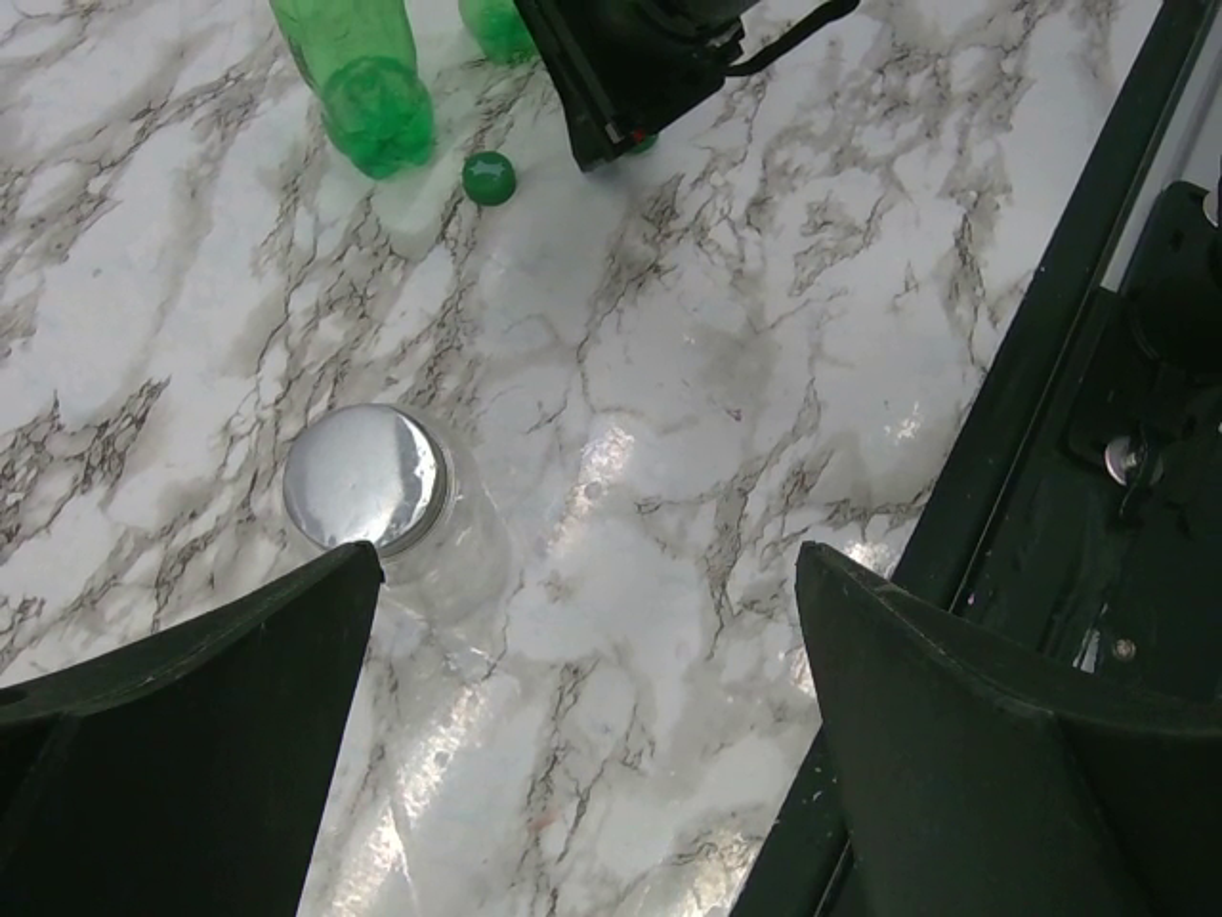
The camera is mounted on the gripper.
Give your best guess for how wide the small green disc at column 489, row 182 is.
0.029 m

Who's farther from the camera here, the small green disc at column 489, row 182 or the green bottle at column 354, row 48?
The small green disc

Distance from the small green disc at column 489, row 182 to the green bottle at column 354, row 48?
0.096 m

